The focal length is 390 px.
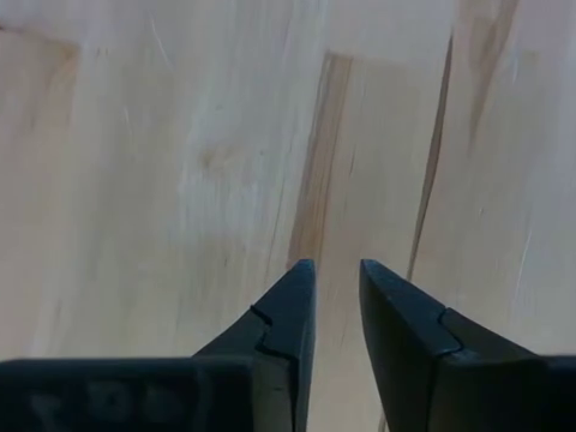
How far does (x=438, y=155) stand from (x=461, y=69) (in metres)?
0.032

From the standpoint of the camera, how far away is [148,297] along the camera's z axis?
0.473 feet

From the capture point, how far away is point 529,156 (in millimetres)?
136

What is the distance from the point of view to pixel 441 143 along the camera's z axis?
13.8 cm

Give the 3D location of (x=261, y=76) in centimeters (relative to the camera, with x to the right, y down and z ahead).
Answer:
(-1.0, -5.0, 14.1)

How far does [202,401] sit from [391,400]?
5.5 centimetres

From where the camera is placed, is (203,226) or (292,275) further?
(203,226)

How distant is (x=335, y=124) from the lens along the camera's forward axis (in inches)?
5.50

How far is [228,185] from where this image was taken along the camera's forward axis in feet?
0.466

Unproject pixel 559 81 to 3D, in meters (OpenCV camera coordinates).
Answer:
(0.098, -0.049, 0.135)

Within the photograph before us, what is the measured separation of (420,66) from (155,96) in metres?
0.096

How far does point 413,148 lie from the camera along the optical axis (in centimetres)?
13.8

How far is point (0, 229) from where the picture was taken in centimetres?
14.7

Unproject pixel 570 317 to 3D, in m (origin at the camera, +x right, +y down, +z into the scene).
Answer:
(0.103, 0.037, 0.136)

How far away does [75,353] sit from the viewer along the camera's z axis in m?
0.146

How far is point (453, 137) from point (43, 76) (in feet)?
0.492

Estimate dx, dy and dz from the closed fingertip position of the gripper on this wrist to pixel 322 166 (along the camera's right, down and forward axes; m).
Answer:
(-0.004, -0.036, 0.032)

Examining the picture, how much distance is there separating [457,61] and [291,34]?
0.061 meters

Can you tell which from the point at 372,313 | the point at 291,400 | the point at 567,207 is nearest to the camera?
the point at 291,400

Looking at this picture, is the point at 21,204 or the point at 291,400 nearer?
the point at 291,400

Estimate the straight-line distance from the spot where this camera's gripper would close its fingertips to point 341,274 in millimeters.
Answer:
32

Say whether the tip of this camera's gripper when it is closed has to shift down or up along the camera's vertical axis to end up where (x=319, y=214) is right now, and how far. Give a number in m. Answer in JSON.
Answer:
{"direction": "up", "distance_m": 0.019}

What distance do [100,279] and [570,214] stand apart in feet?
0.565

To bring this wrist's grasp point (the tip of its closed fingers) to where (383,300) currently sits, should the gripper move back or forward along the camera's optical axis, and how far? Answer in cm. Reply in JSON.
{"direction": "back", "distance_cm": 2.9}

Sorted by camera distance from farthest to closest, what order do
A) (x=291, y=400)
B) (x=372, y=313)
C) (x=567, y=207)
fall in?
(x=567, y=207) → (x=372, y=313) → (x=291, y=400)

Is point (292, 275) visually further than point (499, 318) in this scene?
No

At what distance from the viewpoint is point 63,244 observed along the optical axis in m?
0.146
